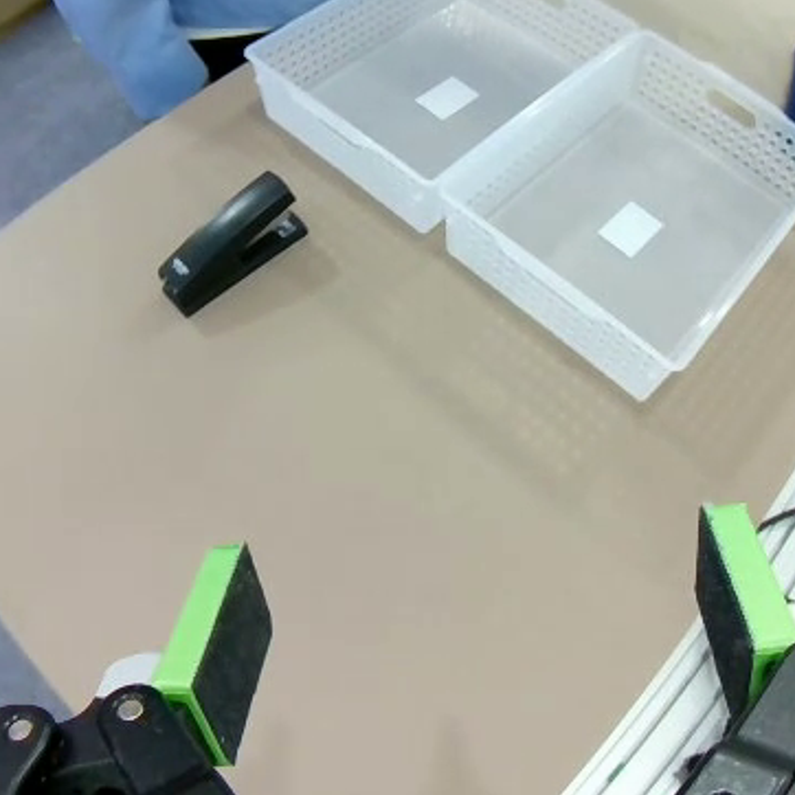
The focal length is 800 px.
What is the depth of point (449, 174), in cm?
56.9
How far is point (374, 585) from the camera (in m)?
0.486
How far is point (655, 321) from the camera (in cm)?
60.0
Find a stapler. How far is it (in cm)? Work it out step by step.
Position in the image: (233, 240)
Endpoints: (164, 294), (294, 196)
Apparent size = √((294 − 164)² + (294 − 196)²) = 163 px
Physical size ≈ 11.9 cm
Depth = focal length × physical size / apparent size = 800 × 11.9 / 163 = 58.4 cm
